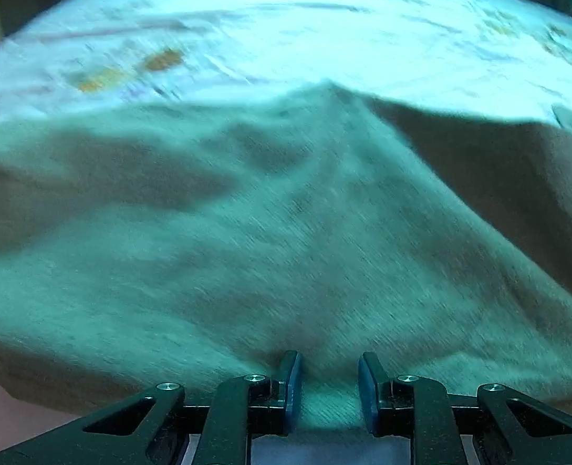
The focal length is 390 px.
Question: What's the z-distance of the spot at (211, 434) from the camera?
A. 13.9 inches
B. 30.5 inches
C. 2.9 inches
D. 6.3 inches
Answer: C.

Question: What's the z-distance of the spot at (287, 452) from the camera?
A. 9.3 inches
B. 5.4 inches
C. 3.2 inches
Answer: B.

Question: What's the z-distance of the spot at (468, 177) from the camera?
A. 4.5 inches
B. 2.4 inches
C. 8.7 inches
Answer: C.

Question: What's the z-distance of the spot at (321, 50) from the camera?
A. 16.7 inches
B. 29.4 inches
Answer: A.

